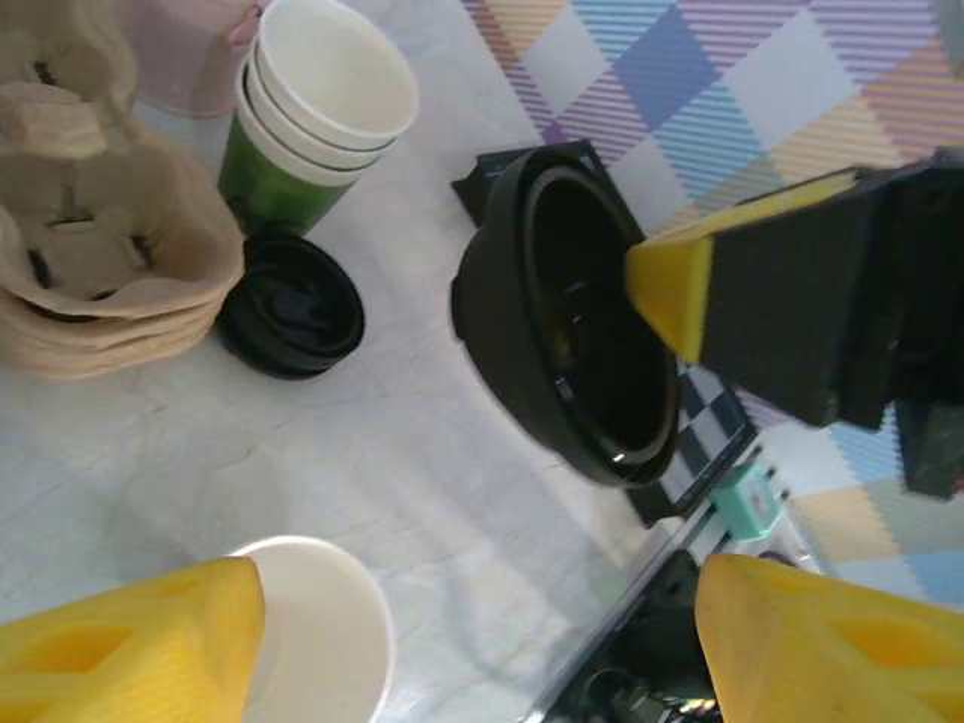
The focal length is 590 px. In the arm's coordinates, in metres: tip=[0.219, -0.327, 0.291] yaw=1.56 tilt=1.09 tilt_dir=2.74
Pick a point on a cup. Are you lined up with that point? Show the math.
Cup: at (333, 71)
Where the gripper would land if lowered vertically: (150, 658)
Gap right in the picture ≈ 0.001 m
Gap up in the picture ≈ 0.283 m
Picture right, in the arm's axes = (cos(yaw), sin(yaw)) = (cos(1.56), sin(1.56)) = (0.011, 1.000)
Picture up, in the arm's axes = (-sin(yaw), cos(yaw)) = (-1.000, 0.011)
Move = gap right × picture right + gap up × picture up = 0.001 × (0.011, 1.000) + 0.283 × (-1.000, 0.011) = (-0.283, 0.004) m
New position = tip + move = (0.219, -0.327) + (-0.283, 0.004) = (-0.064, -0.323) m
Length of the move = √((-0.283)² + 0.004²) = 0.283 m
Lined up (within 0.02 m)? 0.283 ≥ 0.02, so no
